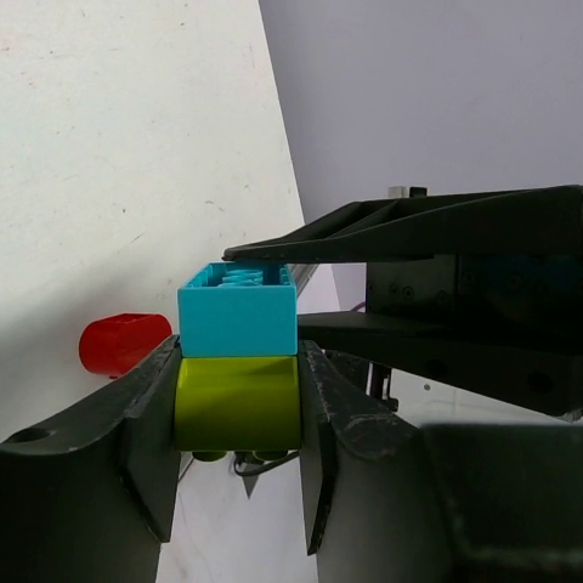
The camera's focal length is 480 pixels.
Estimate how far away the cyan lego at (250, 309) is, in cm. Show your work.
True span: about 3.2 cm
Opposite edges: (179, 309), (295, 309)
Apparent span = 295 - 179 = 116 px
Depth = focal length * true span / apparent span = 480 * 3.2 / 116 = 13.2 cm
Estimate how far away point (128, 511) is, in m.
0.090
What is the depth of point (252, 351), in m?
0.131
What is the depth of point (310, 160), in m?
0.714
